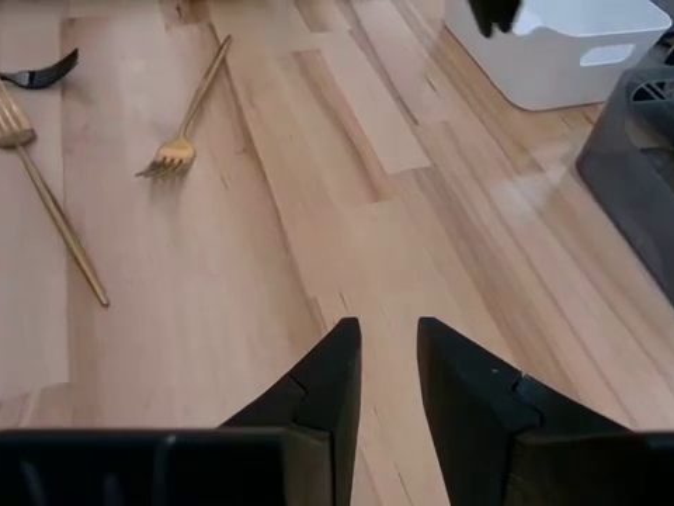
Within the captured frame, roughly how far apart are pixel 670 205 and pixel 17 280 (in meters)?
0.42

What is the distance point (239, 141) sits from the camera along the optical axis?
0.37 metres

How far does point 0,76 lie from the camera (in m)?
0.38

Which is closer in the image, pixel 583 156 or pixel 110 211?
pixel 110 211

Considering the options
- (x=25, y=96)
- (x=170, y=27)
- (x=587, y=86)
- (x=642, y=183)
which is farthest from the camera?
(x=170, y=27)

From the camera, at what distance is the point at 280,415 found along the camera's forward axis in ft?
0.20

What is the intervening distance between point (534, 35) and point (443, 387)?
1.269ft

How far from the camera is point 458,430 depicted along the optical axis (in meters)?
0.08

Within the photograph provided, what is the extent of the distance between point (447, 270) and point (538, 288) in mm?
66

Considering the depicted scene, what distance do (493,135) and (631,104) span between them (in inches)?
4.41

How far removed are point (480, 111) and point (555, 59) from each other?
74mm

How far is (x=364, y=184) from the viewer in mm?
355

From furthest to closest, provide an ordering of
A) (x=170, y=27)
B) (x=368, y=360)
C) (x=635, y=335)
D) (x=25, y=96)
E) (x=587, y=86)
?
(x=170, y=27), (x=587, y=86), (x=25, y=96), (x=635, y=335), (x=368, y=360)

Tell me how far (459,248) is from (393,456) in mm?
153

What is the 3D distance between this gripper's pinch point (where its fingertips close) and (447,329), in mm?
15

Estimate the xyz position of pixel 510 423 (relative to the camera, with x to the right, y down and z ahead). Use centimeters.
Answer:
(2.4, 2.4, 6.3)

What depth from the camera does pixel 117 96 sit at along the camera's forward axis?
385mm

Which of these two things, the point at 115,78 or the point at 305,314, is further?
the point at 115,78

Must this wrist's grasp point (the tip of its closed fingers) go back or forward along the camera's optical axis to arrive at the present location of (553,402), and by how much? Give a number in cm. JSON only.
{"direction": "back", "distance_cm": 4.3}

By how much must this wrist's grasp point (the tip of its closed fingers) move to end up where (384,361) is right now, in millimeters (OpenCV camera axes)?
(13, 46, 162)

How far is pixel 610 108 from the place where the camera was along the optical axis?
1.151 feet

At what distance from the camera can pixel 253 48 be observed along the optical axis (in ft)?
1.46

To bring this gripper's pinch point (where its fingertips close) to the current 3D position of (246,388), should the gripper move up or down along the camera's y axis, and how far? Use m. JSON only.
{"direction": "down", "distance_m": 0.056}

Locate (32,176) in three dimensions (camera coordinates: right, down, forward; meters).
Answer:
(-0.210, -0.053, 0.322)

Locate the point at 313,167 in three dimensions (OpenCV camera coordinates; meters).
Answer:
(-0.018, -0.066, 0.359)

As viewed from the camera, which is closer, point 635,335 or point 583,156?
point 635,335

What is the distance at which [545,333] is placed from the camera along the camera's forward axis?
0.962ft
